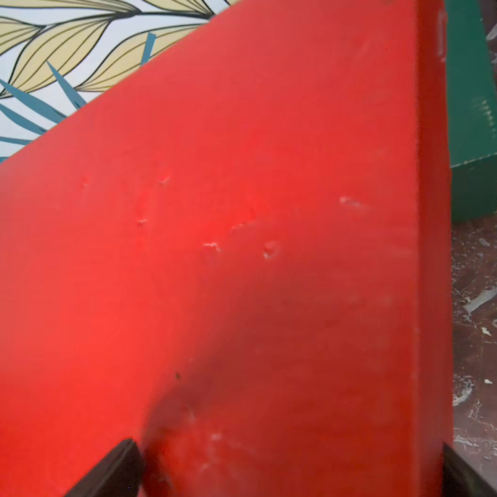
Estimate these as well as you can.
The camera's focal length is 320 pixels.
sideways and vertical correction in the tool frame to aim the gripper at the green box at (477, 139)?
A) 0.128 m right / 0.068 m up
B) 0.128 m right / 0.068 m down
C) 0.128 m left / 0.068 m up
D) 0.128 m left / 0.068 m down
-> A
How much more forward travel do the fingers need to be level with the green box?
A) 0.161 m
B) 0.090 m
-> A
